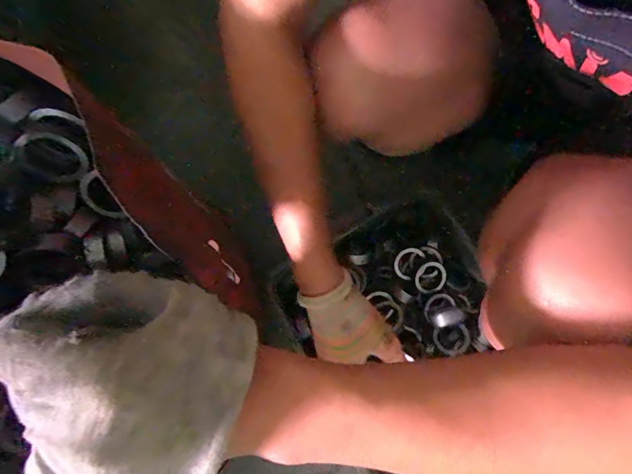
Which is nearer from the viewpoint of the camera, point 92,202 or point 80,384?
point 80,384

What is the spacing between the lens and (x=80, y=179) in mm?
359

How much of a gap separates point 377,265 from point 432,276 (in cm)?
9.0

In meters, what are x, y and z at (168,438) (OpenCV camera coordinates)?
(-0.057, 0.079, 0.147)

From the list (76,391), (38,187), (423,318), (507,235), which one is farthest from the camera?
(423,318)

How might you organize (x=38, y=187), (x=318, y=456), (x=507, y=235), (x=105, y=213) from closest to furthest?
(x=318, y=456) < (x=507, y=235) < (x=38, y=187) < (x=105, y=213)

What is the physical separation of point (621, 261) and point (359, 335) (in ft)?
0.664

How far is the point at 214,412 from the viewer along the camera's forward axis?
158 mm

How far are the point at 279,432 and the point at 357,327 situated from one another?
158 millimetres

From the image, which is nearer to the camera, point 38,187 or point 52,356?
point 52,356

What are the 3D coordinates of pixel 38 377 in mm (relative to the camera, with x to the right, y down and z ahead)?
(-94, 48, 132)

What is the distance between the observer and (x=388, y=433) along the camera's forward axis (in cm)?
17.6

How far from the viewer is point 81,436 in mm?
131

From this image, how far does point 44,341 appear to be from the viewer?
137 millimetres

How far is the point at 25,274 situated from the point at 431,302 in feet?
1.627

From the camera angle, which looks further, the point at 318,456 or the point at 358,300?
the point at 358,300

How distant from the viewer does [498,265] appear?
28.8cm

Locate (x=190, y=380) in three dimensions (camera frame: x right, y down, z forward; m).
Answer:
(-0.050, 0.058, 0.152)

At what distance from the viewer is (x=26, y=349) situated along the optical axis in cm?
13.6

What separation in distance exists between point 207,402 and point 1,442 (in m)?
0.313

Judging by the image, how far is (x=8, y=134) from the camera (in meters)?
0.318

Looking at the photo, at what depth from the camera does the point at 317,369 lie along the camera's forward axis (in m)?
0.188

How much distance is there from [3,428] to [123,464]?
11.57 inches
